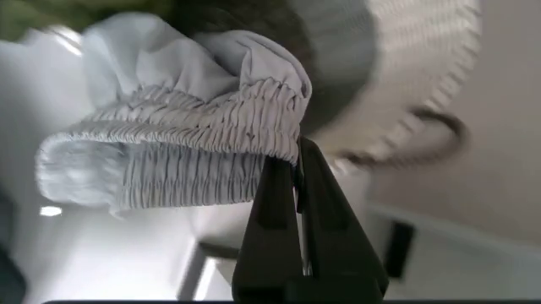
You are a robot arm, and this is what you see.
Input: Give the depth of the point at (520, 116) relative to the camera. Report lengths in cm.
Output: roughly 70.3 centimeters
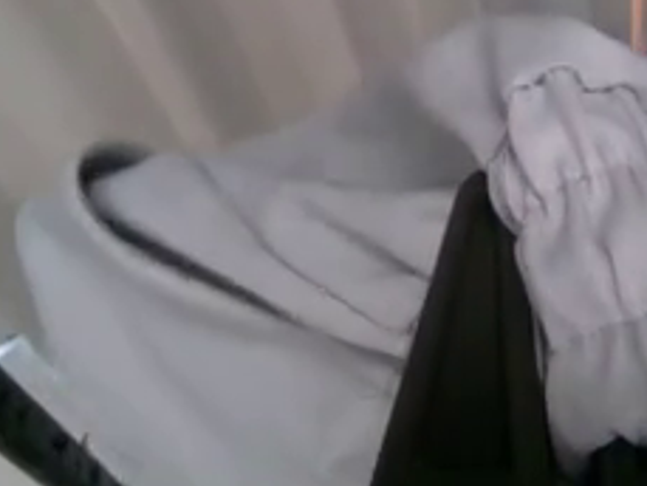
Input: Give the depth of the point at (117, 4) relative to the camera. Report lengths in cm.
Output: roughly 124.1 centimeters
